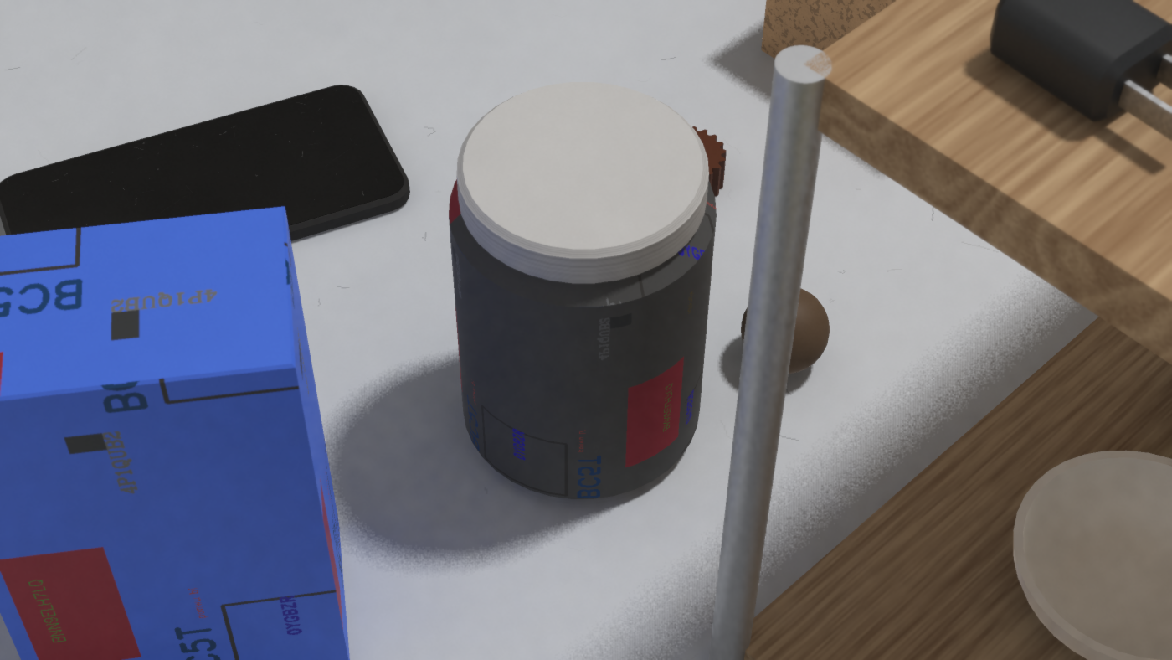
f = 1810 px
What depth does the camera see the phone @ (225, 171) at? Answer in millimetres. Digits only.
729

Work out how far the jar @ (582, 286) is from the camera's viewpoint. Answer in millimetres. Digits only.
551

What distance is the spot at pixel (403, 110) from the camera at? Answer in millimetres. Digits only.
766

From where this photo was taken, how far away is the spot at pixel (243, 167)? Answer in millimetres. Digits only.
731

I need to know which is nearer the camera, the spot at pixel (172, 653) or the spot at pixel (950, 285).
spot at pixel (172, 653)

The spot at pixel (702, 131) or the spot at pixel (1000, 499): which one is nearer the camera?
spot at pixel (1000, 499)

